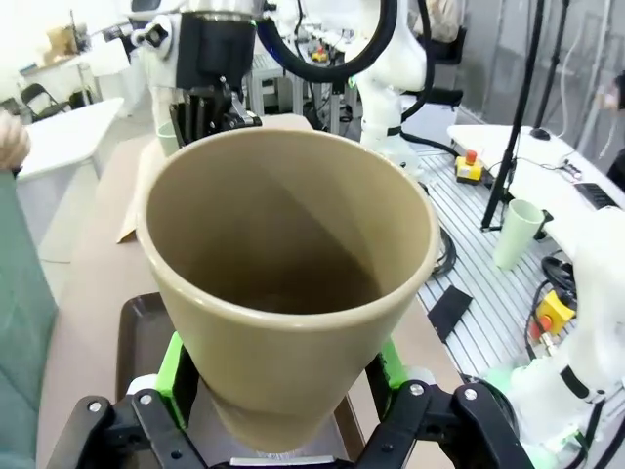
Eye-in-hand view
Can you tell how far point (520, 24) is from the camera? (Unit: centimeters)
239.7 centimetres.

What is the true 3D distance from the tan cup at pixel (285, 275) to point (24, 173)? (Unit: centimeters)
122.3 centimetres.

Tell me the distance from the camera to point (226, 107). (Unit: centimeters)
29.1 centimetres.

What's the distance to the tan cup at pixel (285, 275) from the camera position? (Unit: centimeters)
15.2 centimetres.

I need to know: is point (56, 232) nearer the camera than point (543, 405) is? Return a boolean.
False

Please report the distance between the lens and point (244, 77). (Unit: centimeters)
29.7 centimetres.

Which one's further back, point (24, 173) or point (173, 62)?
Point (24, 173).

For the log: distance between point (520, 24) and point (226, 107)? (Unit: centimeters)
349.9 centimetres.

